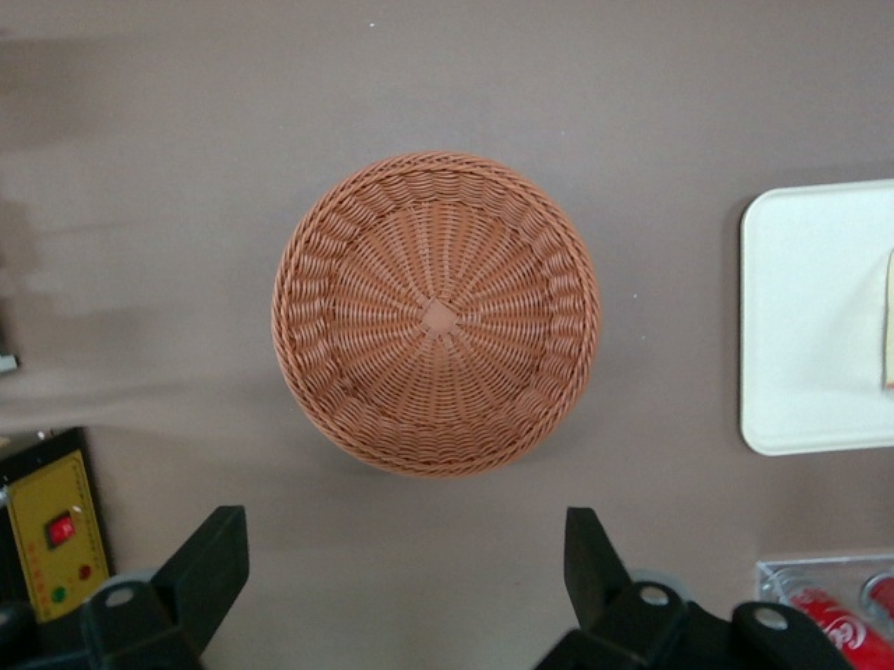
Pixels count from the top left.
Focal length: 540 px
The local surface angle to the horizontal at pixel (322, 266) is 57°.
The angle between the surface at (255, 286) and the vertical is 90°.
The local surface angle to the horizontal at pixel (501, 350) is 2°.
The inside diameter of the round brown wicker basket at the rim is 27 cm.
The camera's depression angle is 82°.
